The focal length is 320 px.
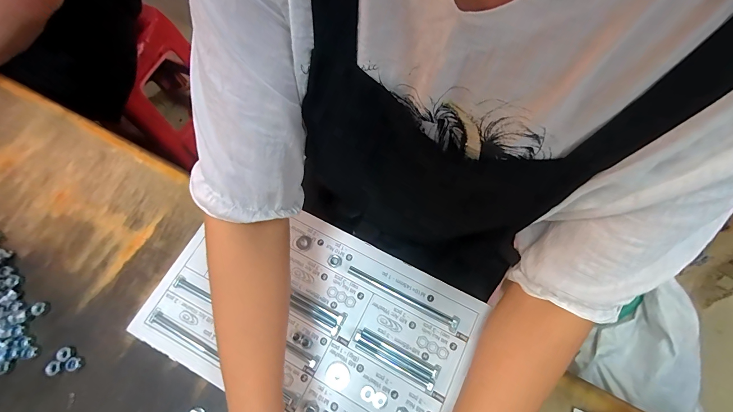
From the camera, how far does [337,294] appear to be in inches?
16.76

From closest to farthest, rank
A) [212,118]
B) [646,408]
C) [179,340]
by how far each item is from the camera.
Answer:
[212,118] → [179,340] → [646,408]

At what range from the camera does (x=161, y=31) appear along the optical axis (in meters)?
0.99

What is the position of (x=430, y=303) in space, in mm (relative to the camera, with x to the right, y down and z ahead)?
(82, 126, 417)

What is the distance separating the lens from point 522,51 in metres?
0.18

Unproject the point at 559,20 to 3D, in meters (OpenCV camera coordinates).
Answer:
(0.100, -0.096, 0.167)

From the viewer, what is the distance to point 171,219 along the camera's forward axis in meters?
0.47

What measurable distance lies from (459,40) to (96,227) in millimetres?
550

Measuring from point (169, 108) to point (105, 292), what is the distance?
1.20m

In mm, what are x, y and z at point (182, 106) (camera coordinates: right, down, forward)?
(-815, -438, 1428)

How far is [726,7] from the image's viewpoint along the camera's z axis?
15.0 cm

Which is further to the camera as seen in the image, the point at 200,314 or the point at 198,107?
the point at 200,314

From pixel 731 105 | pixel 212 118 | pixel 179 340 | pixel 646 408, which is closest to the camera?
pixel 731 105

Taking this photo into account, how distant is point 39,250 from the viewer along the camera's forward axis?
18.15 inches

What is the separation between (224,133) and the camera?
256mm

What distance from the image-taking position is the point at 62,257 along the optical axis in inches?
18.04

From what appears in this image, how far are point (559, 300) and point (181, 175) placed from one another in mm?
522

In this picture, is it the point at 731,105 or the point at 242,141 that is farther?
the point at 242,141

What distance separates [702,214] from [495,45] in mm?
190

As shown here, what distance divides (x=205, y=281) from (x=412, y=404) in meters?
0.30

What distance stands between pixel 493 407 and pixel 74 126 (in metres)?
0.72

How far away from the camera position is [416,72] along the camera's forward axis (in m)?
0.22

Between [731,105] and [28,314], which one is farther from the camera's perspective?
[28,314]
